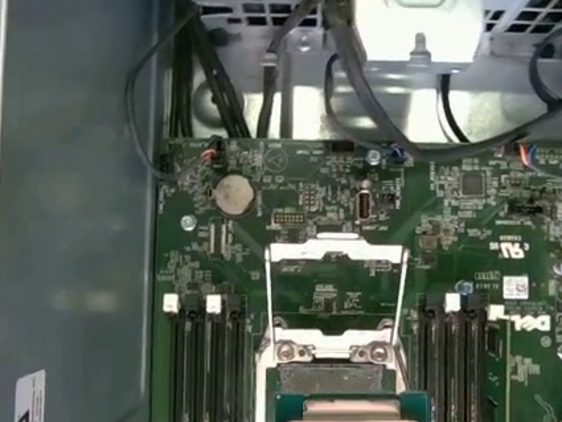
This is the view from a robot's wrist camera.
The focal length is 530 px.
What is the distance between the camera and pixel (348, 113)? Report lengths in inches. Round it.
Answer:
Approx. 11 in.
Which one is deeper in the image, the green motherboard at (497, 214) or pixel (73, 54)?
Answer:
The green motherboard at (497, 214).
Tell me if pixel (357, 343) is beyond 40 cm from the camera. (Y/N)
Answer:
N.
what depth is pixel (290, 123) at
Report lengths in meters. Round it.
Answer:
Approx. 0.29 m.
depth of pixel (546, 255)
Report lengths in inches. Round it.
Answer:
Approx. 10 in.
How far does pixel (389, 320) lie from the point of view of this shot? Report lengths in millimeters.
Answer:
Approx. 261 mm.
